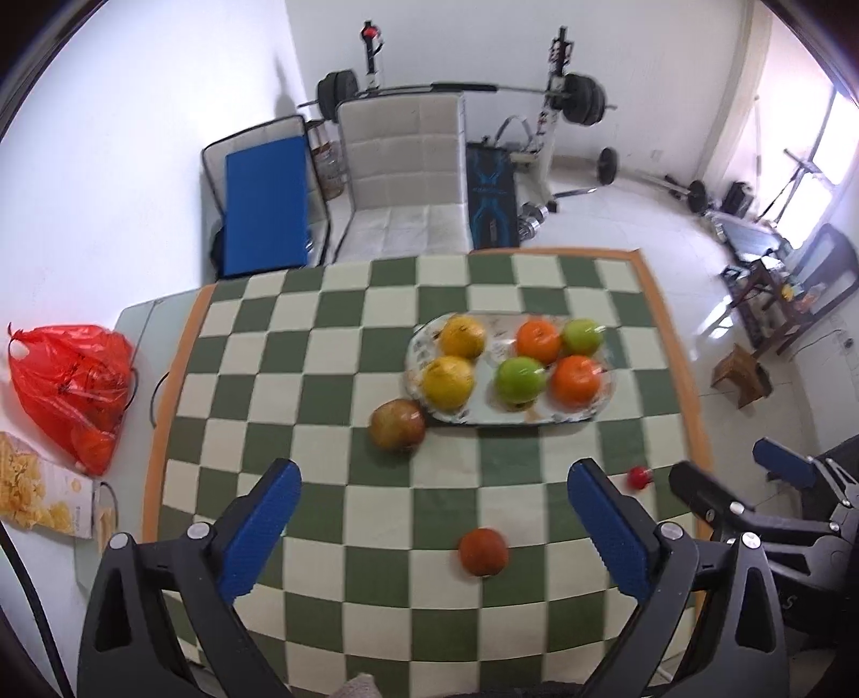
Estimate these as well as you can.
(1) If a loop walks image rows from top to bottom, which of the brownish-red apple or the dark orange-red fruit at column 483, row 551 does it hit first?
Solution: The brownish-red apple
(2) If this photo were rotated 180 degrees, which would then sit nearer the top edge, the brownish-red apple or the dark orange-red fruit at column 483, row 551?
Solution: The dark orange-red fruit
